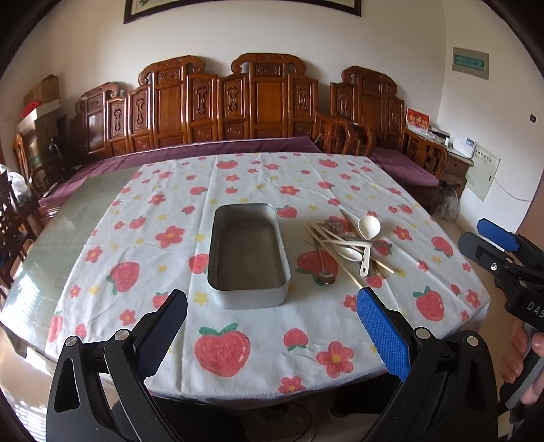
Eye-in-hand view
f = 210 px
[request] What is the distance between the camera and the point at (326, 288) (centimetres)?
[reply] approx. 34.0 cm
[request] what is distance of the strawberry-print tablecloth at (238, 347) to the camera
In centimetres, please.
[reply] approx. 25.8 cm
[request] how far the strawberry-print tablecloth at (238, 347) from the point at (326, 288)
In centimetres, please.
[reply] approx. 17.5 cm
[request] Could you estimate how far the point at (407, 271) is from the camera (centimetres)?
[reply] approx. 36.7 cm
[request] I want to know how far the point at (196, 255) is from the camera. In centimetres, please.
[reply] approx. 38.5 cm
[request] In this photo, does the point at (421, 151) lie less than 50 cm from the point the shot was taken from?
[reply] no
